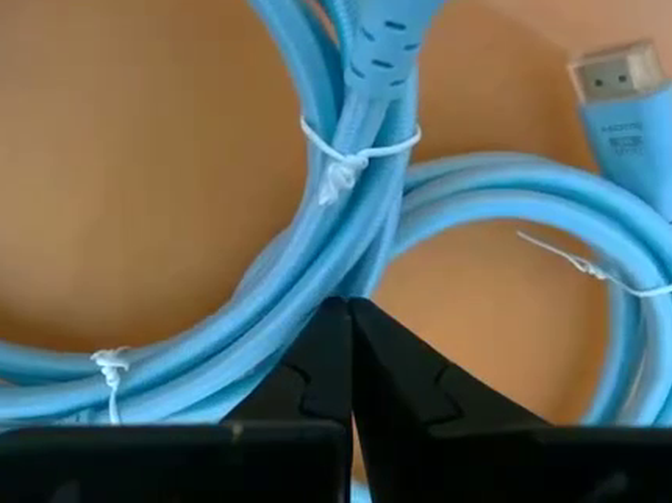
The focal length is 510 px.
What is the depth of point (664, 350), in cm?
12.8
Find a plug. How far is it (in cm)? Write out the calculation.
Location: (632, 113)
Opposite edges: (613, 47), (658, 212)
Size in pixels = √((658 − 613)² + (212 − 47)²) = 171 px
Real size ≈ 4.0 cm
Depth = focal length × real size ÷ size in pixels = 510 × 4.0 ÷ 171 = 11.9 cm
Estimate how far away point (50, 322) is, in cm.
12.7
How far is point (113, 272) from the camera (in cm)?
12.5
